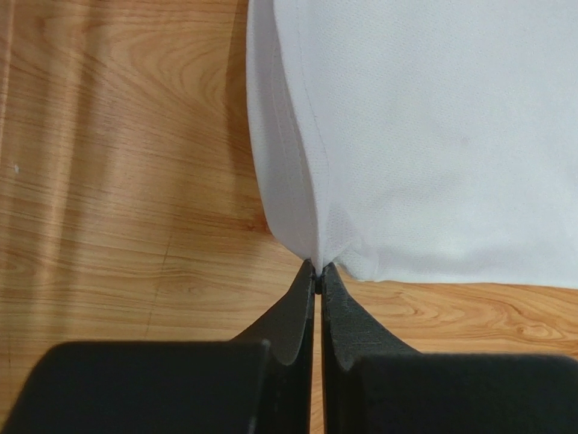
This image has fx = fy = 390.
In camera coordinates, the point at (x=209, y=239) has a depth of 17.1 centimetres.
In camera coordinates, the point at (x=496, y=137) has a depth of 19.7 centimetres.
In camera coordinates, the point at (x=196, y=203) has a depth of 16.6 centimetres.
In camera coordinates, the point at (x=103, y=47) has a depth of 14.3 centimetres.
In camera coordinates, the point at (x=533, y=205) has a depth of 21.5 centimetres.
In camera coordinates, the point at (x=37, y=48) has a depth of 13.8 centimetres.
